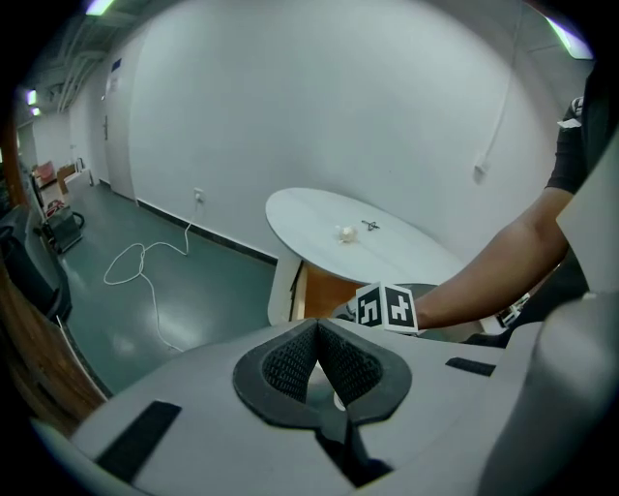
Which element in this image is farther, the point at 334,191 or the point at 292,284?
the point at 334,191

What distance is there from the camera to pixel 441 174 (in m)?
0.632

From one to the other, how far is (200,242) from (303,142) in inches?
48.13

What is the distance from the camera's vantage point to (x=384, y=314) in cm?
16.2

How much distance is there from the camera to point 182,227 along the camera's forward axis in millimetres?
1199

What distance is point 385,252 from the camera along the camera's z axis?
1.419 ft

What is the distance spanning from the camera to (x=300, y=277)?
44.1 cm

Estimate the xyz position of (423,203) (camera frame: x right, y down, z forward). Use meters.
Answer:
(0.673, -0.265, 0.750)

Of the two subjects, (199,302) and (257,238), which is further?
(257,238)

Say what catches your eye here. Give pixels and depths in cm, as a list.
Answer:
- clip (369, 226): 53.9 cm

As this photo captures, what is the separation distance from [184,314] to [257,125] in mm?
1242

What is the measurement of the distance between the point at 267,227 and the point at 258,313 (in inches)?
24.58

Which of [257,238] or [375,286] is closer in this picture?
[375,286]

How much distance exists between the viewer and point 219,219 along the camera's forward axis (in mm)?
1093

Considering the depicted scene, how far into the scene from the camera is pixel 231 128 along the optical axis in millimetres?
694

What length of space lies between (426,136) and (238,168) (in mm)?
1133

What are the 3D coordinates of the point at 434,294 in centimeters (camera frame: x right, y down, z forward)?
(21.0, 8.2, 20.3)

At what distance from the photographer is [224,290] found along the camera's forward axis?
95.8 centimetres
